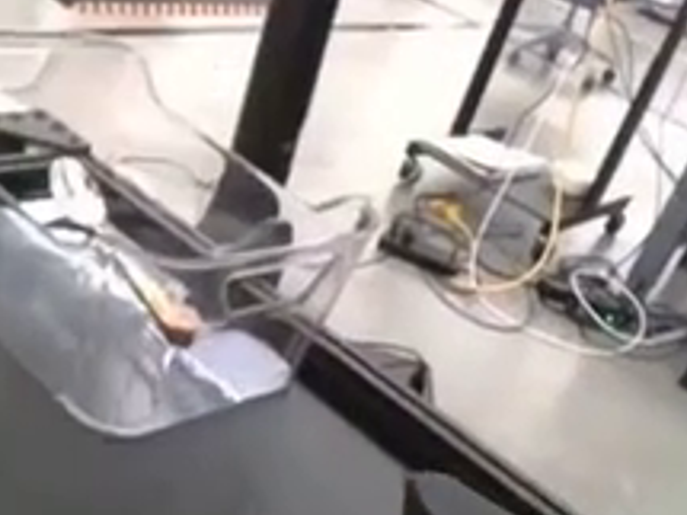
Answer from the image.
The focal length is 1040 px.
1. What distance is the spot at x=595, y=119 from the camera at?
Approximately 3.61 m.
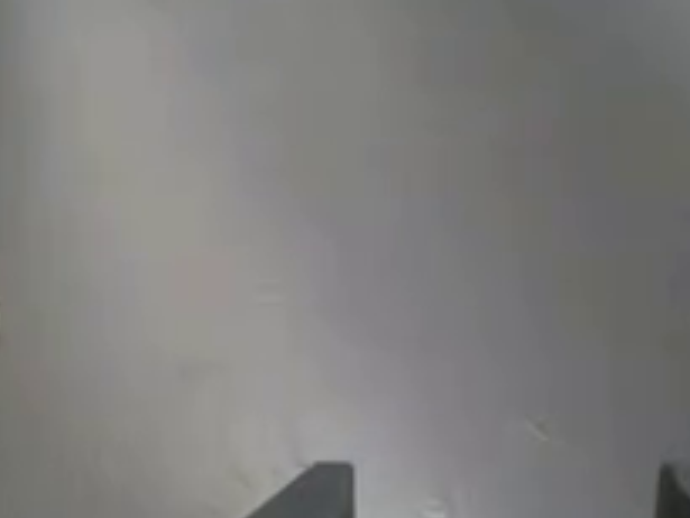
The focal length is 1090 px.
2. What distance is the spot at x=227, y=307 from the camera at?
Approximately 0.29 m.
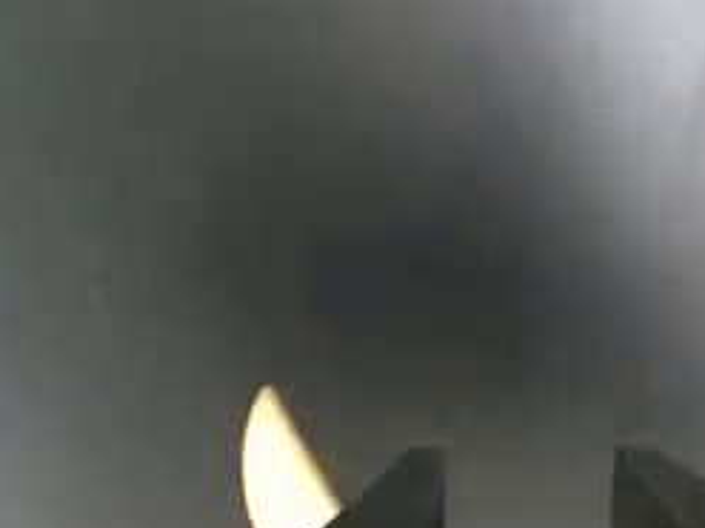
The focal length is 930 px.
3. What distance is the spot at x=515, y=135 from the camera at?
Approximately 0.15 m.
